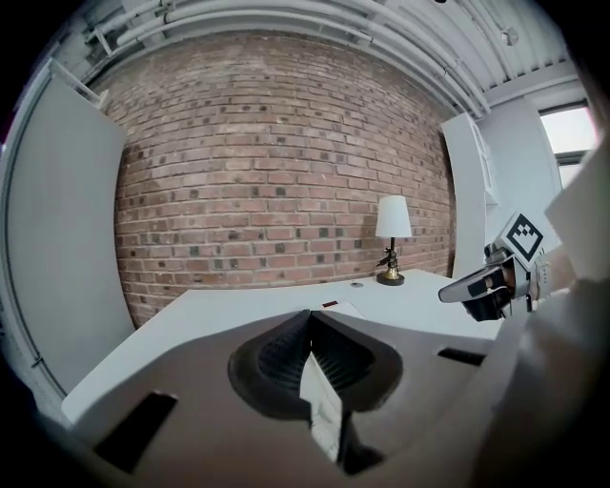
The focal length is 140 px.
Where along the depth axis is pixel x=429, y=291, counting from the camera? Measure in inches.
18.2 in
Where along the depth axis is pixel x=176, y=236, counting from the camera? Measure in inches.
18.7 in
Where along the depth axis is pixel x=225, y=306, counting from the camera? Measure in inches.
16.3 in
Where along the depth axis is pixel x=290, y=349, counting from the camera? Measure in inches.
3.0 in
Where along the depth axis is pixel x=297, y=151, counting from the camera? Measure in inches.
22.2 in
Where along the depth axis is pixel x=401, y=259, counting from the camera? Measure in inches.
29.8 in
